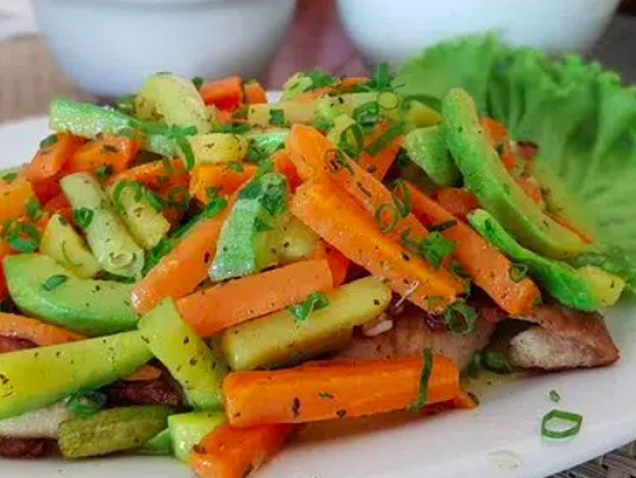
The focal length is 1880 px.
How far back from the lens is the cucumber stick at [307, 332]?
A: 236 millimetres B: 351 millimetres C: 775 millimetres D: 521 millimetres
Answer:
D
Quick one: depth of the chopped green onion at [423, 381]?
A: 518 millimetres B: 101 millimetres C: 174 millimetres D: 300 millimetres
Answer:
A
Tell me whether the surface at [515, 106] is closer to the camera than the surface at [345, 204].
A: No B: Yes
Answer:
A
